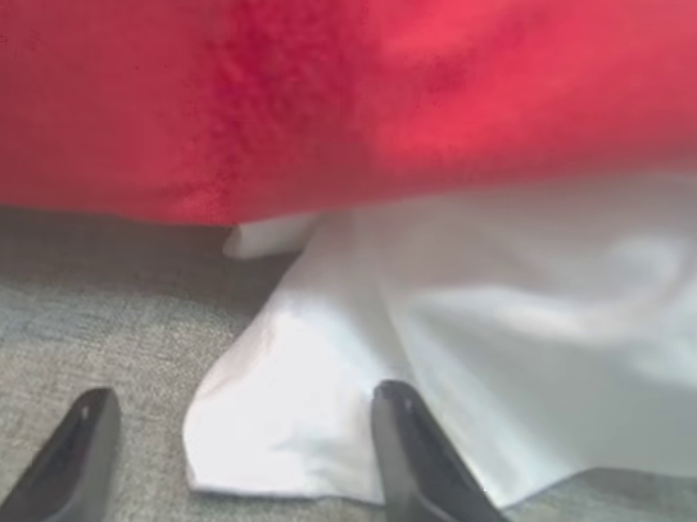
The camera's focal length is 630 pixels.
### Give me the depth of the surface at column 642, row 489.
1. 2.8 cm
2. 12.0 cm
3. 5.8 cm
2. 12.0 cm

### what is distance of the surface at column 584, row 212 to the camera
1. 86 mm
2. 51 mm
1. 86 mm

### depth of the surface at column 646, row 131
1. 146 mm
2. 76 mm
2. 76 mm

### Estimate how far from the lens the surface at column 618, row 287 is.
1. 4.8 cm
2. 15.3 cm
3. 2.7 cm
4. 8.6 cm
4. 8.6 cm

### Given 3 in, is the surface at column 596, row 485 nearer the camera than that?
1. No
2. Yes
1. No

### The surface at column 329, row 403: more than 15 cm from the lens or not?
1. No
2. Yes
1. No

